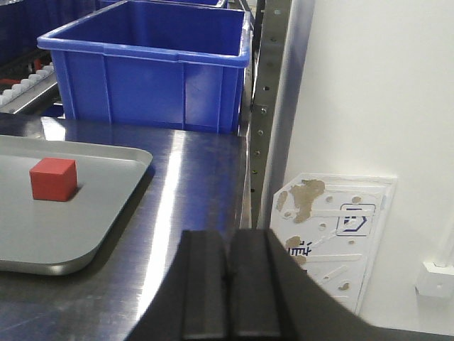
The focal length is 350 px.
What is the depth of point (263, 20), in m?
0.667
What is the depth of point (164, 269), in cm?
30.3
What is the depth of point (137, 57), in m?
0.555
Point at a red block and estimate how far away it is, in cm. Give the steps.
Location: (53, 180)
Opposite edges: (53, 158), (53, 200)
Span in the image = 200 - 158 = 42 px
True span ~ 4.7 cm
Depth = focal length * true span / span in the image = 350 * 4.7 / 42 = 39.2 cm
